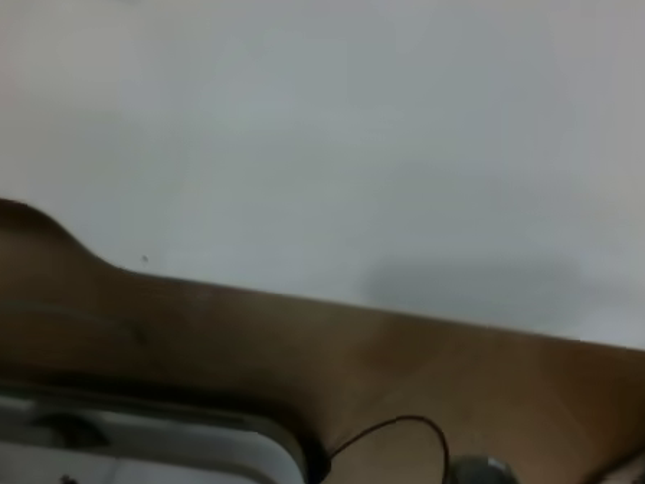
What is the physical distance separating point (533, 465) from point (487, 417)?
0.096 meters

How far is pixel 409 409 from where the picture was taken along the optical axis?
1.204 meters

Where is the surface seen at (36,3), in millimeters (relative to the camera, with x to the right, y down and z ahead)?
(-137, -114, 424)

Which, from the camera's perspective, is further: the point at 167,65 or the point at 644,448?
the point at 644,448

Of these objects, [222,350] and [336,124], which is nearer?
[336,124]

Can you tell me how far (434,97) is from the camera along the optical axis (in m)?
0.422

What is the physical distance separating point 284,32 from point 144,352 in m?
0.839

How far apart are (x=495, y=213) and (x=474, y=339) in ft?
2.601

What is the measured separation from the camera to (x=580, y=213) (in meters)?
0.423

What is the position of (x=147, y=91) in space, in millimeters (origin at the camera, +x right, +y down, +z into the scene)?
(-84, -72, 424)

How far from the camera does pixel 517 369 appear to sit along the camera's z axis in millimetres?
1197

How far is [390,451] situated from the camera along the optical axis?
1.213m

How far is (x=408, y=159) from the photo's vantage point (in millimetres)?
423

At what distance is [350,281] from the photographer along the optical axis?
42.5 centimetres

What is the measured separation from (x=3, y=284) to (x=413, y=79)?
2.992 ft

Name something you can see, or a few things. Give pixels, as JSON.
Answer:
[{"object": "black cable", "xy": [445, 468]}]

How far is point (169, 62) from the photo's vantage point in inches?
16.66
